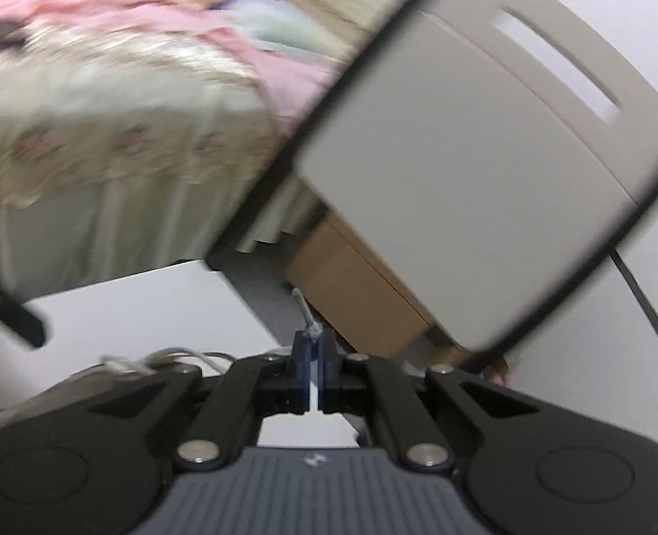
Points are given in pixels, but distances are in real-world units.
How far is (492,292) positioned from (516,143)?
0.146 m

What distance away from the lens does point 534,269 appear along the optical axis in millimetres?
337

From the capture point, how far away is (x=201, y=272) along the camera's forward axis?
1.630 ft

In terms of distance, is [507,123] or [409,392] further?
[507,123]

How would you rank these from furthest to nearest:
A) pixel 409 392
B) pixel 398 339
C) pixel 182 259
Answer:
pixel 398 339 > pixel 182 259 > pixel 409 392

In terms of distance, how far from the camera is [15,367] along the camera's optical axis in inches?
10.36

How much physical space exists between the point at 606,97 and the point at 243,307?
0.493 m

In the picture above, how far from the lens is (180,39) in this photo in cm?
54.5

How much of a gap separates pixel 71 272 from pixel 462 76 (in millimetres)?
596

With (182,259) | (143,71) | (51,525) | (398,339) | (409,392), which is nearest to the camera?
(51,525)

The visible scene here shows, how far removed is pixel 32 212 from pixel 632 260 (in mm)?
1343

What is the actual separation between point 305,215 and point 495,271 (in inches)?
34.78

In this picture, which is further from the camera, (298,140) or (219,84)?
(219,84)

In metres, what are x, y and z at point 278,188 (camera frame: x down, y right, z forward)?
(-0.095, -0.061, 0.462)

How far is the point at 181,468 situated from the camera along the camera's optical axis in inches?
2.04

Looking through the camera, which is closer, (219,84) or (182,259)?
(219,84)

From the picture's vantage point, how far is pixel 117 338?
35.8 cm

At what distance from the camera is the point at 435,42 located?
0.336 meters

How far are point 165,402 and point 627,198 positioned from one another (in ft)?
1.279

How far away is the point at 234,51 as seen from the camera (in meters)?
0.627

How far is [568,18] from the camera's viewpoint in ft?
0.882

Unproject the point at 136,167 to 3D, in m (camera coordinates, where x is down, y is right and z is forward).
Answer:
(-0.142, -0.276, 0.497)

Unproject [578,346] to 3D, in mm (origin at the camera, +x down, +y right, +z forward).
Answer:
(212, 646, 842)
